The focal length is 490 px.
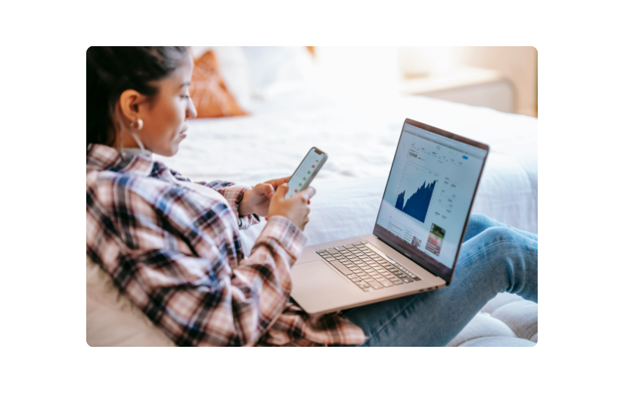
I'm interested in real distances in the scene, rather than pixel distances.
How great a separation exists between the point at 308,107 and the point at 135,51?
1500 mm

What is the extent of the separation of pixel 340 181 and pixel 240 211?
1.22ft

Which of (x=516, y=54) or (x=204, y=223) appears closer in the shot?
(x=204, y=223)

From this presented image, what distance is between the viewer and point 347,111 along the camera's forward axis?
2012 mm

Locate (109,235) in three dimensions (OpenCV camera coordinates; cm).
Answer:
(-27, 5, 66)

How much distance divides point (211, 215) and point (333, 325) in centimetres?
26

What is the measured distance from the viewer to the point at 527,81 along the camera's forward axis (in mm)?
3143

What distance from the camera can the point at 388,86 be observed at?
10.1 feet

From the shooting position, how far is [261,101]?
2.22 m

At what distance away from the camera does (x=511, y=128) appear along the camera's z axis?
170 centimetres

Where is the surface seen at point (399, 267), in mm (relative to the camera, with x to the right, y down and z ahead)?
(153, 124, 856)

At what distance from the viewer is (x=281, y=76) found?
2365 millimetres

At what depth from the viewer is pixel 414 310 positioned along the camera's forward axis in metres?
0.80

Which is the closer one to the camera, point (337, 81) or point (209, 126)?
point (209, 126)

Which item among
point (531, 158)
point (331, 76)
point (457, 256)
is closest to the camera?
point (457, 256)

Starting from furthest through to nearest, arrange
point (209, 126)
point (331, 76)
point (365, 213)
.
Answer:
point (331, 76) → point (209, 126) → point (365, 213)

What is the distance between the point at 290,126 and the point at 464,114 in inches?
27.0

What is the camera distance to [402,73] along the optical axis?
3211 mm

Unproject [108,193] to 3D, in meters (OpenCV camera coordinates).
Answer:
(-0.27, 0.00, 0.65)

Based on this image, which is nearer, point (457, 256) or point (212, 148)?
point (457, 256)

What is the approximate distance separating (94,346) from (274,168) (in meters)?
0.75

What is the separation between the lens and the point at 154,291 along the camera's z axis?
64 cm

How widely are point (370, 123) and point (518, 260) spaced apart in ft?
3.45
